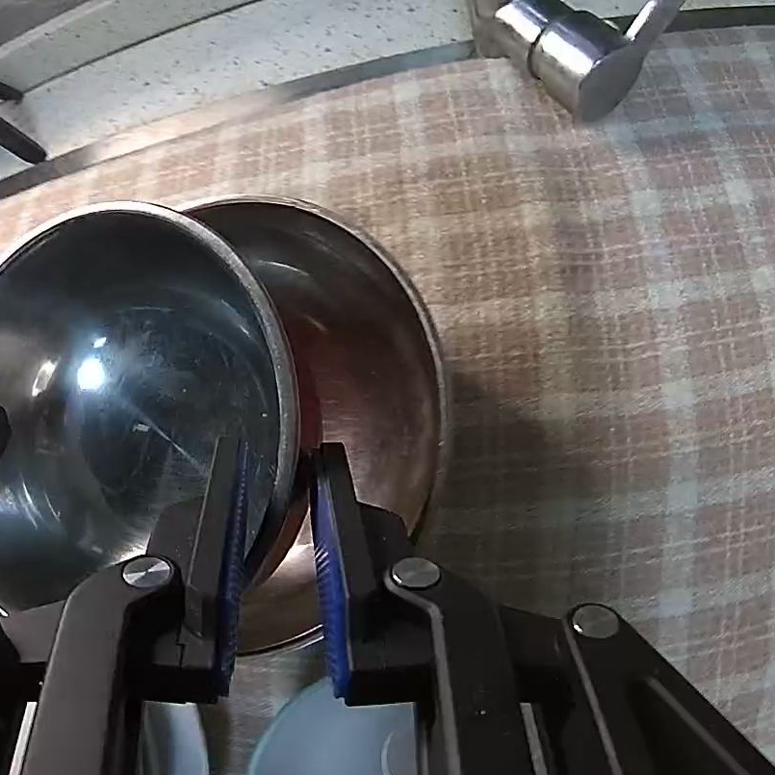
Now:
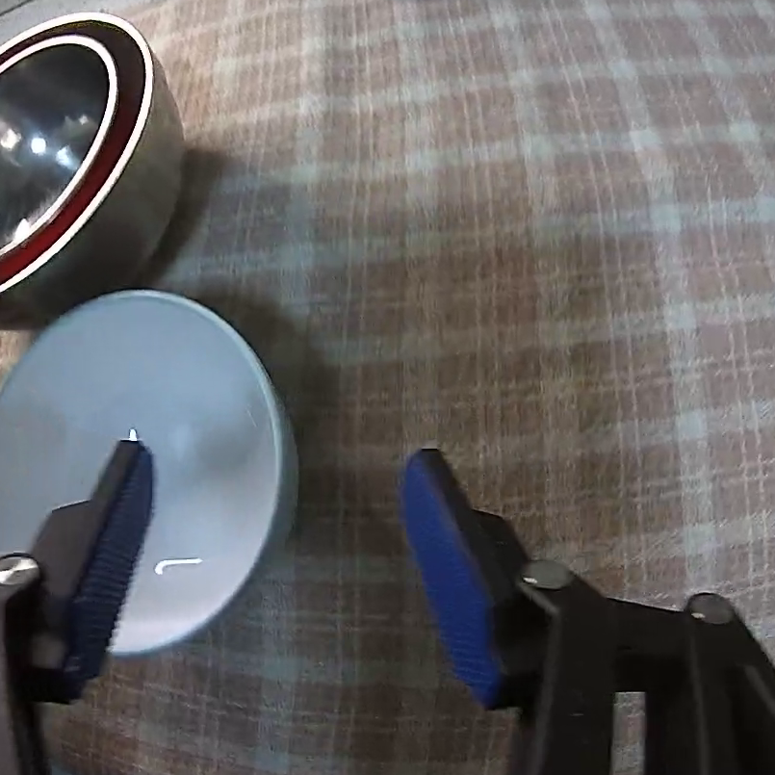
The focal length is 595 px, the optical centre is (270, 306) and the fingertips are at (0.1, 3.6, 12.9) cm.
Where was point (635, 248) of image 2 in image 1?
out of view
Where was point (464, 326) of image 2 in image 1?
[714, 579]
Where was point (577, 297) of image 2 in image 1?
out of view
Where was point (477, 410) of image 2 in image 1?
[718, 655]
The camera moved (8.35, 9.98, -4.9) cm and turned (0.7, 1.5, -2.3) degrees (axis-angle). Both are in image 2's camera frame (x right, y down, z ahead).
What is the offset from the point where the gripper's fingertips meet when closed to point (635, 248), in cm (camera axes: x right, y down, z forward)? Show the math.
Same point in image 1: out of view, so can't triangulate
Depth: about 18.8 cm
Right of the camera: about 13.5 cm
Down from the camera: about -2.1 cm
From the fingertips = (right, down, depth) - fingertips = (13.5, -2.1, 18.8) - (0.1, 3.6, 12.9) = (13.4, -5.7, 5.9) cm
Between the fingers? no
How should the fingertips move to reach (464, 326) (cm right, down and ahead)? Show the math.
Same point in image 1: (714, 579)
Lens distortion: too large to triangulate
Depth: about 20.3 cm
Right of the camera: about 6.9 cm
Down from the camera: about 0.7 cm
From the fingertips = (right, down, depth) - fingertips = (6.9, 0.7, 20.3) - (0.1, 3.6, 12.9) = (6.8, -2.9, 7.4) cm
Between the fingers? no
